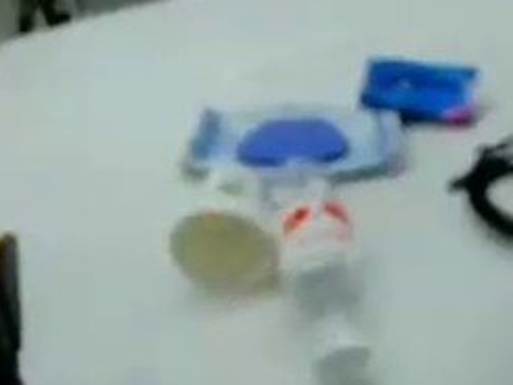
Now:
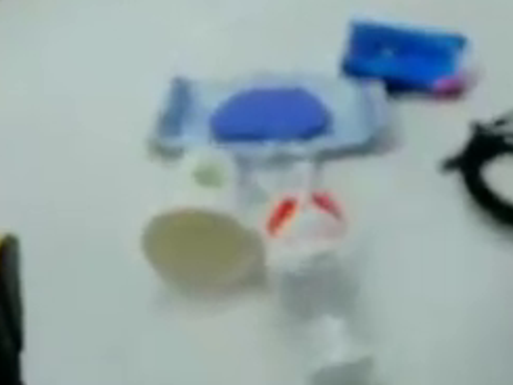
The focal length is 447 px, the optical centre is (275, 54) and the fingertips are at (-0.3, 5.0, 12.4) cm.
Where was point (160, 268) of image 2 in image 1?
[186, 272]
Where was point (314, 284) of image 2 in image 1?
[327, 282]
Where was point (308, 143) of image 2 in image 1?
[326, 165]
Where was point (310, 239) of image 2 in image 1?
[322, 239]
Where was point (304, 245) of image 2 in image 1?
[316, 245]
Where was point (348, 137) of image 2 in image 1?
[363, 160]
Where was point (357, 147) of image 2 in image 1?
[371, 169]
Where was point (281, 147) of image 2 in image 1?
[301, 168]
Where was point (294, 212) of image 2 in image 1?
[307, 218]
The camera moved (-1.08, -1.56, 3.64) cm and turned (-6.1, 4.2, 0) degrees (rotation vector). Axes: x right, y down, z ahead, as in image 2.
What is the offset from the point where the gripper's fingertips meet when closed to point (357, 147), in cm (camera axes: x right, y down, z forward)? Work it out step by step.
Same point in image 1: (371, 169)
Lens distortion: too large to triangulate
Depth ~ 37.8 cm
Right of the camera ~ 7.1 cm
Down from the camera ~ 8.1 cm
From the fingertips = (right, down, depth) - fingertips = (7.1, 8.1, 37.8) - (-0.3, 5.0, 12.4) = (7.4, 3.1, 25.4) cm
Between the fingers? no
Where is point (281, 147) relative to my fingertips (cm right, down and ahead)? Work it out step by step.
Same point in image 1: (301, 168)
Lens distortion: too large to triangulate
Depth ~ 38.0 cm
Right of the camera = (x - centre x) * depth / focal length = (281 - 275) * 38.0 / 447 = 0.5 cm
Down from the camera = (y - centre y) * depth / focal length = (147 - 54) * 38.0 / 447 = 7.9 cm
From the fingertips = (right, down, depth) - fingertips = (0.5, 7.9, 38.0) - (-0.3, 5.0, 12.4) = (0.8, 2.9, 25.6) cm
Between the fingers? no
